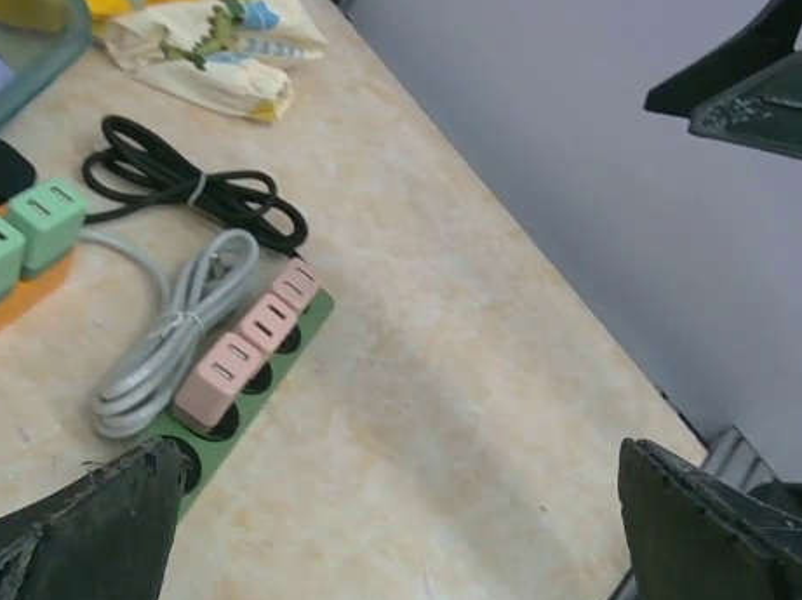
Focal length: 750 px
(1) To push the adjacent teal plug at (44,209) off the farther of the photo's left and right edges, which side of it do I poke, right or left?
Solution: left
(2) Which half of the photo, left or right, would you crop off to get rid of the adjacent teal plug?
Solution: left
